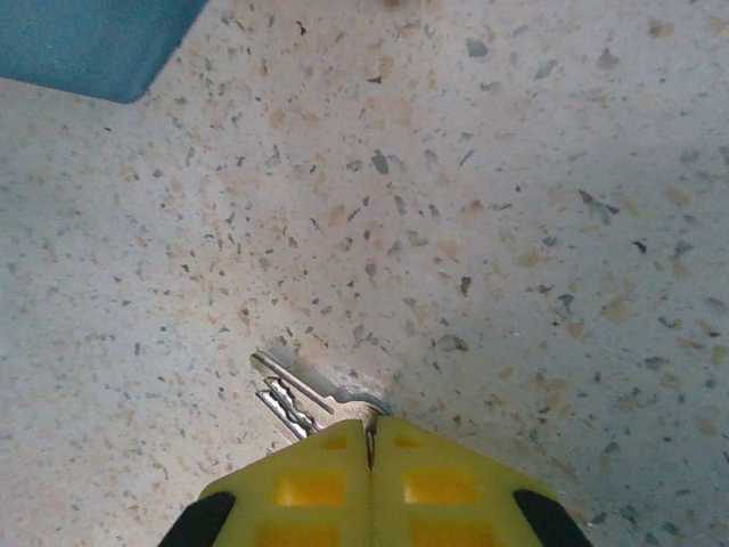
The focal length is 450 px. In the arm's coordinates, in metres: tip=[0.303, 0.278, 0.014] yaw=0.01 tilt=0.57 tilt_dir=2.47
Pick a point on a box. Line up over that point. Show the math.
Box: pixel (92, 39)
Spot straight below the gripper: (383, 432)
Error right in the picture ≈ -0.059 m
Error up in the picture ≈ 0.087 m
Picture right, in the arm's axes = (cos(yaw), sin(yaw)) = (cos(0.01), sin(0.01)) = (1.000, 0.010)
Picture up, in the arm's axes = (-sin(yaw), cos(yaw)) = (-0.010, 1.000)
Move = error right × picture right + error up × picture up = -0.059 × (1.000, 0.010) + 0.087 × (-0.010, 1.000) = (-0.060, 0.086) m
Target = tip + move = (0.303, 0.278) + (-0.060, 0.086) = (0.243, 0.364) m
Length of the move = √((-0.060)² + 0.086²) = 0.105 m
Lined up before moving (within 0.02 m)? 0.105 ≥ 0.02, so no
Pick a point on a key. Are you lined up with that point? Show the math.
Key: pixel (299, 393)
Spot straight below the gripper: (383, 432)
Error right in the picture ≈ -0.023 m
Error up in the picture ≈ 0.005 m
Picture right, in the arm's axes = (cos(yaw), sin(yaw)) = (cos(0.01), sin(0.01)) = (1.000, 0.010)
Picture up, in the arm's axes = (-sin(yaw), cos(yaw)) = (-0.010, 1.000)
Move = error right × picture right + error up × picture up = -0.023 × (1.000, 0.010) + 0.005 × (-0.010, 1.000) = (-0.023, 0.005) m
Target = tip + move = (0.303, 0.278) + (-0.023, 0.005) = (0.280, 0.283) m
Length of the move = √((-0.023)² + 0.005²) = 0.024 m
Lined up (within 0.02 m)? 0.024 ≥ 0.02, so no
